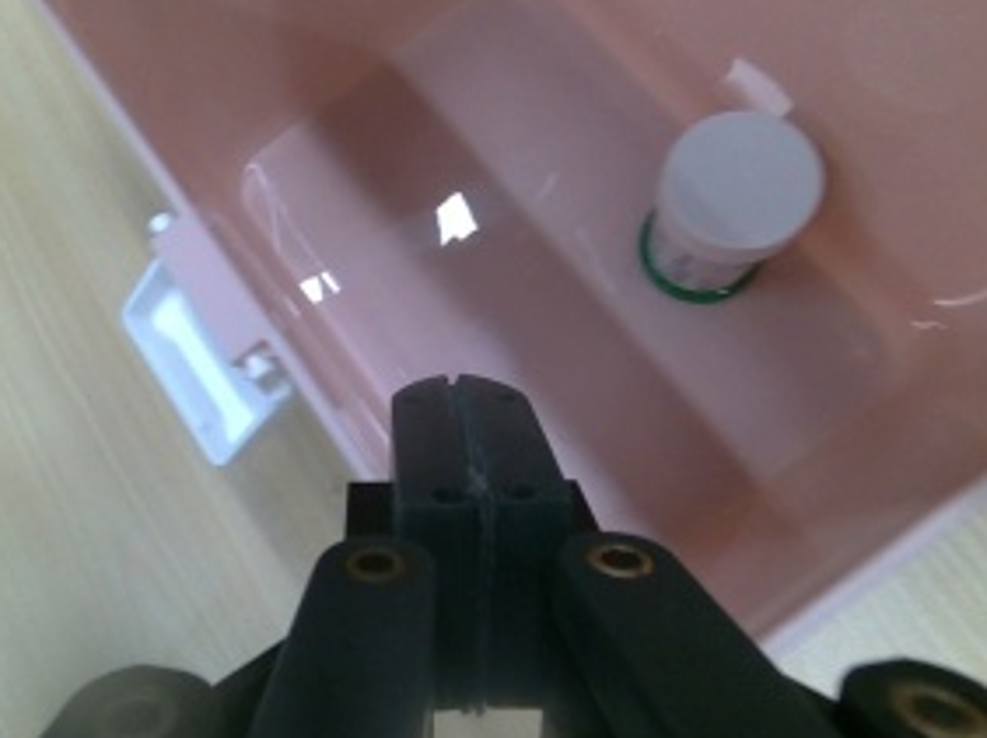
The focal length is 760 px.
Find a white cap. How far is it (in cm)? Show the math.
Location: (740, 194)
Edge pixels: (706, 257), (776, 116)
Apparent span = √((776 - 706)² + (257 - 116)²) = 157 px
Physical span ≈ 4.2 cm
Depth = focal length · physical span / apparent span = 760 · 4.2 / 157 = 20.3 cm
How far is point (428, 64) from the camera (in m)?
0.288
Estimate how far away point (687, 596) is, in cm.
6.7
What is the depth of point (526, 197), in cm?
26.9
